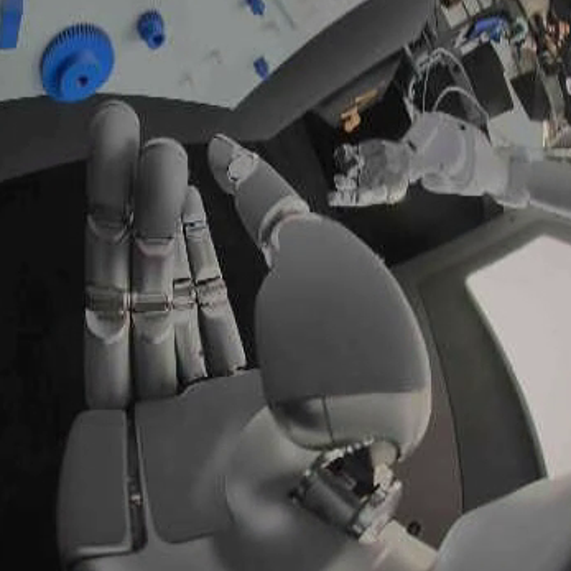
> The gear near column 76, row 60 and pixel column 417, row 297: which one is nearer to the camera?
gear near column 76, row 60
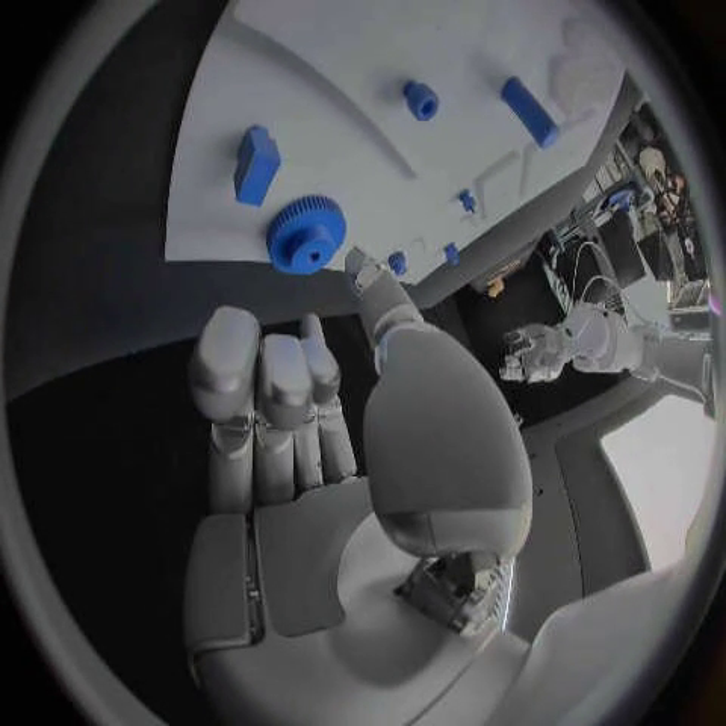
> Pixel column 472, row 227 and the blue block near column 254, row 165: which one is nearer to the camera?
blue block near column 254, row 165
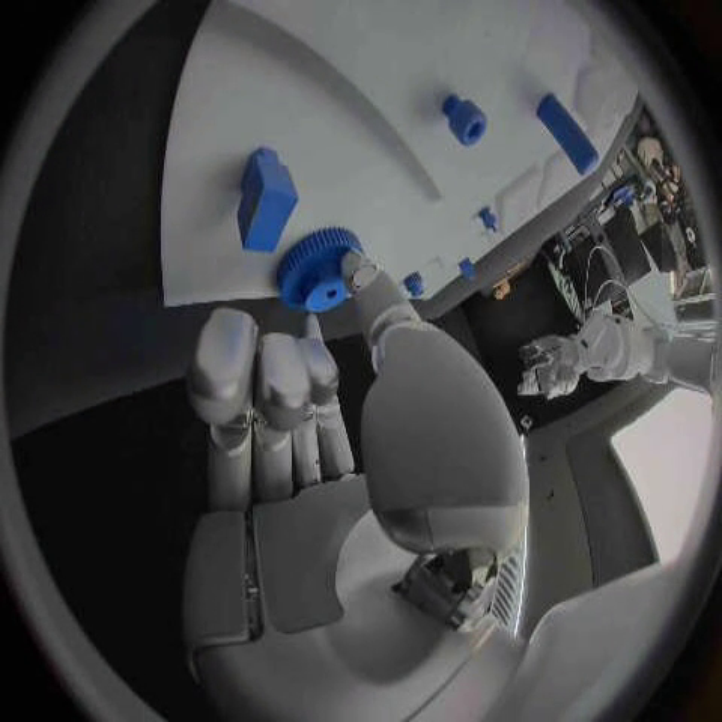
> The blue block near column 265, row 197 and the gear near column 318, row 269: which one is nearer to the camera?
blue block
